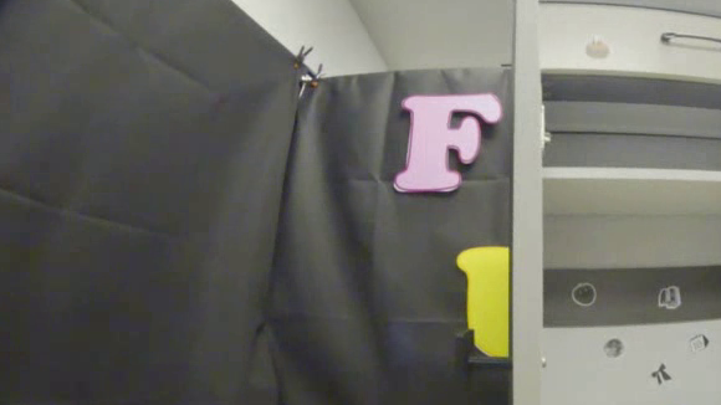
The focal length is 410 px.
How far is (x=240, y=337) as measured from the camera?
0.897 meters

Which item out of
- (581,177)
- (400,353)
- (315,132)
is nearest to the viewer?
(581,177)

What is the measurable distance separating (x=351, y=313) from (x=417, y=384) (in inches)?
8.79

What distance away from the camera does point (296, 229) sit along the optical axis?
0.959 m

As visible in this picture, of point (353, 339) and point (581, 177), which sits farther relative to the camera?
point (353, 339)

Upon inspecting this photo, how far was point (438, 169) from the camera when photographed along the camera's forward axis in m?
0.851

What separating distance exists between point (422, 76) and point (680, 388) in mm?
919

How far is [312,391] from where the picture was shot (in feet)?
2.773

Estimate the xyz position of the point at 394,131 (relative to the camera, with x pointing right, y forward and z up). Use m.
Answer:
(0.074, 0.922, 0.188)

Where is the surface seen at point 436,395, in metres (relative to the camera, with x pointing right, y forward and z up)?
(0.127, 0.733, -0.455)

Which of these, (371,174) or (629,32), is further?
(371,174)

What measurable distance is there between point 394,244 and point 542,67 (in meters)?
0.588

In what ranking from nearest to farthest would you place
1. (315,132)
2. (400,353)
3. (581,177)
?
(581,177) → (400,353) → (315,132)

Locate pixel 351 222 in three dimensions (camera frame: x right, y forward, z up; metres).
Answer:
(-0.022, 0.908, -0.052)

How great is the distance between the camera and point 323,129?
3.305 ft

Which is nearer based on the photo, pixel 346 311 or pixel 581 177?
pixel 581 177

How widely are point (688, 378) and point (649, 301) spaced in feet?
0.466

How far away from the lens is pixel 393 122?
36.60 inches

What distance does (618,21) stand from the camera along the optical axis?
1.023 feet

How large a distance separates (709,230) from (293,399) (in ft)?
3.105

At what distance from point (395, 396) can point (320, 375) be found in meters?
0.186

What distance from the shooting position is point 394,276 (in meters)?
0.833

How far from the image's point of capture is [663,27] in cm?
29.1
